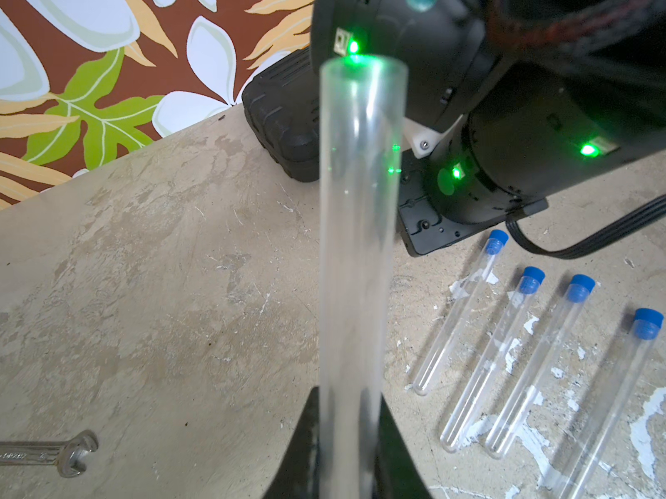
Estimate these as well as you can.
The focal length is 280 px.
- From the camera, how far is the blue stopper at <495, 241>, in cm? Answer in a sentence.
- Measured from the camera, the blue stopper at <495, 241> is 25.9 cm away.
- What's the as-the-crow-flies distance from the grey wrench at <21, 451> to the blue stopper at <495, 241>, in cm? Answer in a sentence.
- A string stretched from the grey wrench at <21, 451> to the blue stopper at <495, 241> would measure 44.8 cm.
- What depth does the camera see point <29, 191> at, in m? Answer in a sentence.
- The range from the camera to point <29, 191> is 0.406 m.
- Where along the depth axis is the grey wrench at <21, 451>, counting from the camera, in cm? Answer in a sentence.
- From the lens, the grey wrench at <21, 451> is about 24.8 cm away.
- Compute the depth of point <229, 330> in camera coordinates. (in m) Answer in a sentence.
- The range from the camera to point <229, 330> is 0.271 m.
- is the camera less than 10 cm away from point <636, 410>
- No.
